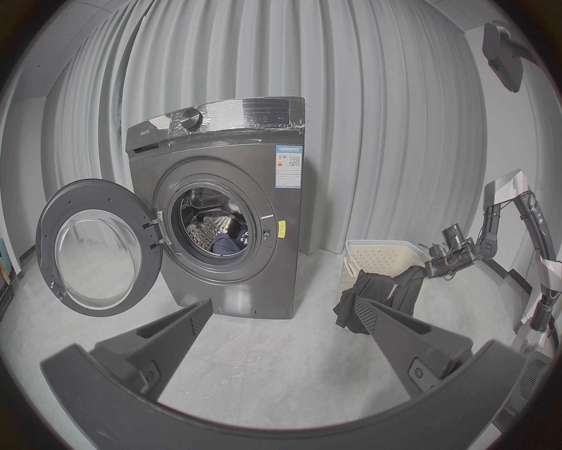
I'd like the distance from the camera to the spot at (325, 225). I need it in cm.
~113.6 centimeters
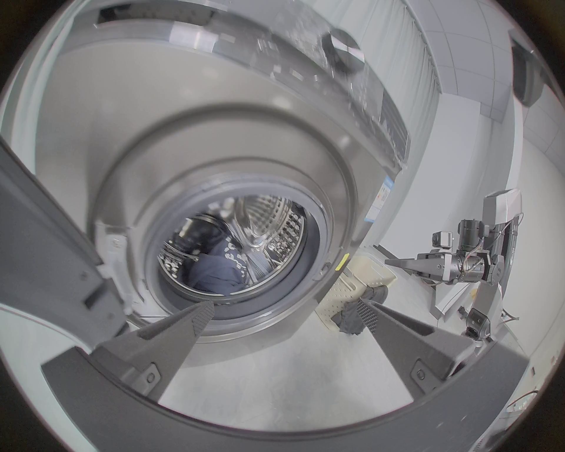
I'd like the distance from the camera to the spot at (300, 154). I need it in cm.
~17.5 centimeters
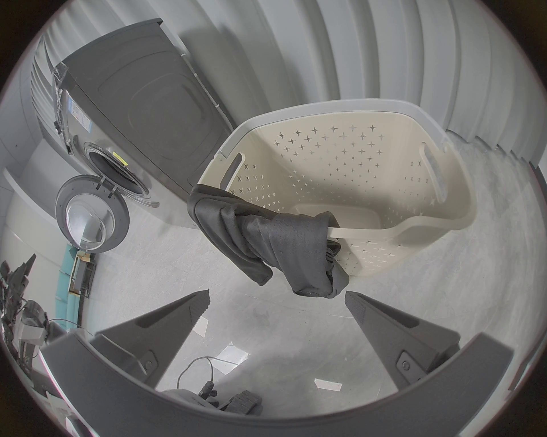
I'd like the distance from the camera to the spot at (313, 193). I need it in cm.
~49.5 centimeters
